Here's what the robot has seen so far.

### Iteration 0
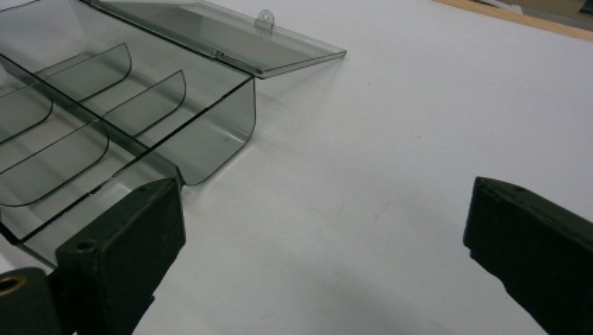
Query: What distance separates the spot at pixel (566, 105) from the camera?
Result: Roughly 23.0 centimetres.

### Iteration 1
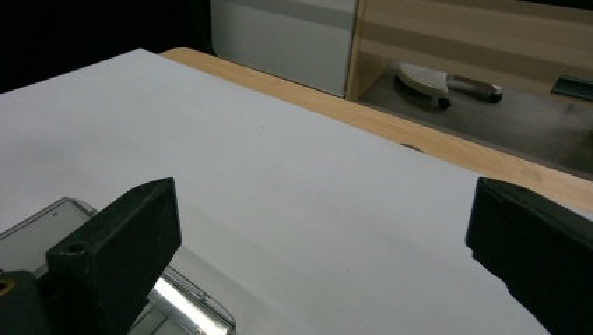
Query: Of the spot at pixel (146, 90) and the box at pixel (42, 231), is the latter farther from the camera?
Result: No.
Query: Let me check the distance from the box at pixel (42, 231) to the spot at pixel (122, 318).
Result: Roughly 23.8 centimetres.
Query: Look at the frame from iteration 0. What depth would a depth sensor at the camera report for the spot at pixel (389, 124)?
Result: Roughly 20.8 centimetres.
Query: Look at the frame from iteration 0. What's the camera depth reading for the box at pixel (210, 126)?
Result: Roughly 14.9 centimetres.
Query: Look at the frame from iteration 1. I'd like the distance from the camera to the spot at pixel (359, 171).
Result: Roughly 35.2 centimetres.
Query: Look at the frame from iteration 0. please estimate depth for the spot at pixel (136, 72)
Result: Roughly 22.8 centimetres.
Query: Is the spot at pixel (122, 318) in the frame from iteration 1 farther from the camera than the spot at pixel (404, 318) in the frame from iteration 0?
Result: No.
